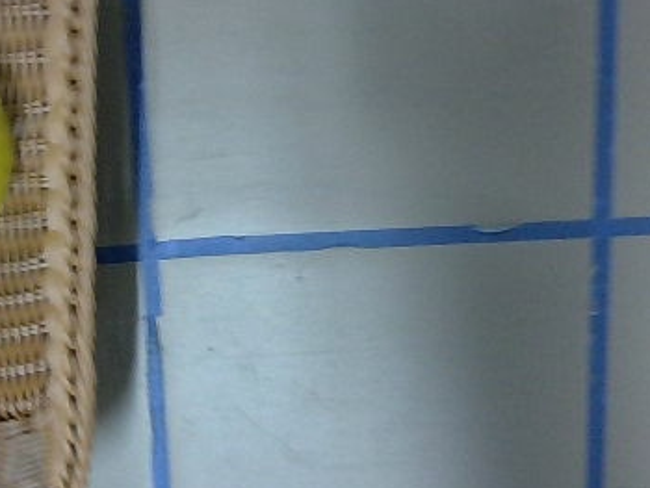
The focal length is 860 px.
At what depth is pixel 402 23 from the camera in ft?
1.440

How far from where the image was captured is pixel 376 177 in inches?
17.93

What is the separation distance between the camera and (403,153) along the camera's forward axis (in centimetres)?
45.3

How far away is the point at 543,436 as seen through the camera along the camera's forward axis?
48.5 cm

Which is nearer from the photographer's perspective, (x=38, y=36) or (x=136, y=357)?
(x=38, y=36)

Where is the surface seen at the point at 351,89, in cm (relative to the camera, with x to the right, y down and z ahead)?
(1.4, -8.0, 44.6)

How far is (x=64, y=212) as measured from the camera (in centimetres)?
39.3

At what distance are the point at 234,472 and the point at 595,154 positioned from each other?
26.0 cm

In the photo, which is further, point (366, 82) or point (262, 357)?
point (262, 357)

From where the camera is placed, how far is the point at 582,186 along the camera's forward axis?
1.499ft

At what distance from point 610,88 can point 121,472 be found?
33.6 centimetres

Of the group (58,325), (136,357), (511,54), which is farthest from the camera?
(136,357)

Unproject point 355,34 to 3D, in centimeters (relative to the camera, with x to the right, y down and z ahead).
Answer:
(1.6, -10.8, 44.0)

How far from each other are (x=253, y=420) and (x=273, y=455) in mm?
23

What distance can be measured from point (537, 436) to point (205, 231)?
0.213 meters

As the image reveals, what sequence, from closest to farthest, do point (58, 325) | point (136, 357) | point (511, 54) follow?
point (58, 325) → point (511, 54) → point (136, 357)

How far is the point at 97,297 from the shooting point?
467mm

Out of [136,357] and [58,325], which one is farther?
[136,357]

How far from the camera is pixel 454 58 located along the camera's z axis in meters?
0.443

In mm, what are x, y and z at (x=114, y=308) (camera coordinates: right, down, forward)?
(-116, 36, 469)

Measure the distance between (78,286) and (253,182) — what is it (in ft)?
0.357

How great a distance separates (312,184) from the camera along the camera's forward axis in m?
0.456
